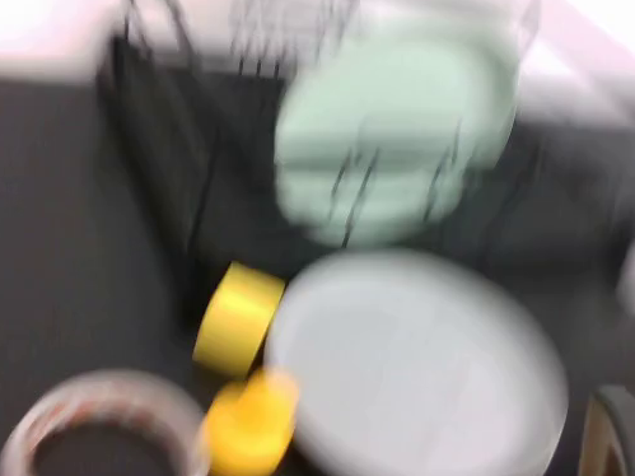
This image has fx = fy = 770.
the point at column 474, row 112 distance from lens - 518 millimeters
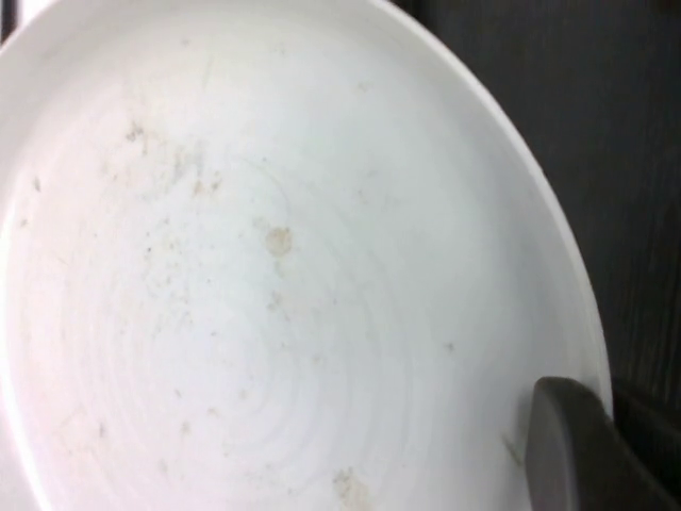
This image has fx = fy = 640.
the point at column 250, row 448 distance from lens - 175 millimeters
